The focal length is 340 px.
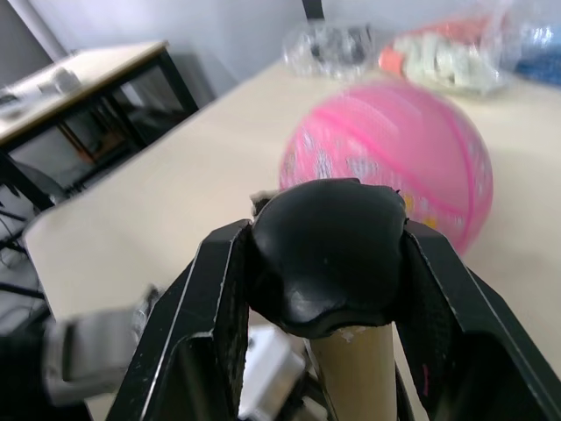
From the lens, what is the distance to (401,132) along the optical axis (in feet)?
0.80

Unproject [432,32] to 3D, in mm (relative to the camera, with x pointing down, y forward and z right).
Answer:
(-298, 569, 253)

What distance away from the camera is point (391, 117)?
249 millimetres

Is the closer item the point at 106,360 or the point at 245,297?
the point at 245,297

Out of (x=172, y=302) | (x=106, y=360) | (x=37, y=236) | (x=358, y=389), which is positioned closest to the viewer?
(x=172, y=302)

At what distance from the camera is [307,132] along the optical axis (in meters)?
0.29

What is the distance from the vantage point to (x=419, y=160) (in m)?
0.24

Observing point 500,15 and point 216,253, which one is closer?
point 216,253

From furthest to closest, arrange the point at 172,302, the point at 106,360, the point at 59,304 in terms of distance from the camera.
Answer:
the point at 59,304 → the point at 106,360 → the point at 172,302

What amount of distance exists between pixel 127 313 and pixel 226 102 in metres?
0.65

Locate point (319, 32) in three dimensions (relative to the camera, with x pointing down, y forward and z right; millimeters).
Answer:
(-370, 714, 78)

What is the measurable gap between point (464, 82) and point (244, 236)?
0.52 metres

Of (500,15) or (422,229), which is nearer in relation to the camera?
(422,229)

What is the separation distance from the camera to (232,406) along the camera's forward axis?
6.5 cm

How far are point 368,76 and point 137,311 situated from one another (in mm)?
578

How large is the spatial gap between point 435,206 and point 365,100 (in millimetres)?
98

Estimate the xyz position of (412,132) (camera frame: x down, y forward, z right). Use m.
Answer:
(-0.054, 0.242, 0.093)

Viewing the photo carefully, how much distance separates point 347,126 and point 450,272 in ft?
0.68

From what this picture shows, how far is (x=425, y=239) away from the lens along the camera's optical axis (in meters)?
0.08

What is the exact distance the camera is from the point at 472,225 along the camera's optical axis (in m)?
0.27

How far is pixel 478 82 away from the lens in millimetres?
478

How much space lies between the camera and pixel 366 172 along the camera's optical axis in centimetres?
24.1

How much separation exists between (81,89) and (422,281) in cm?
155.1
